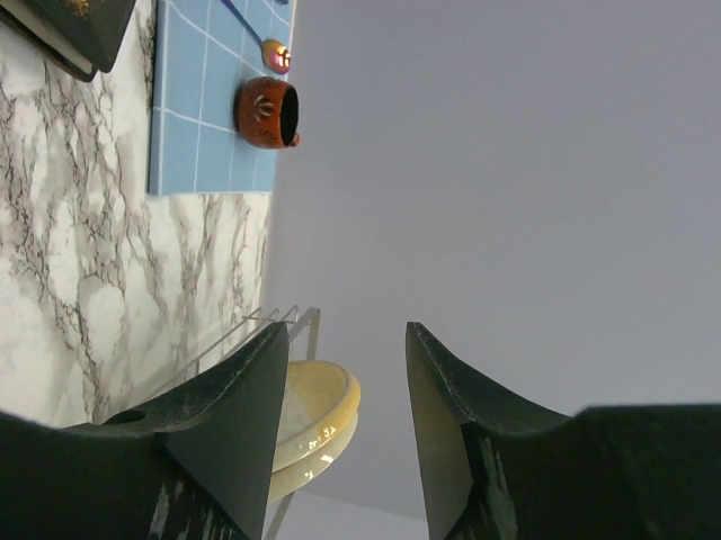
What's the distance between the gripper's fingertips and the cream-yellow plate at x=321, y=399? 26.6 centimetres
Where does the brown cup at x=266, y=101 sit laterally compared with the fingertips? 10.0 centimetres to the left
Need depth of the brown cup at x=266, y=101 from the camera. 49.3 centimetres
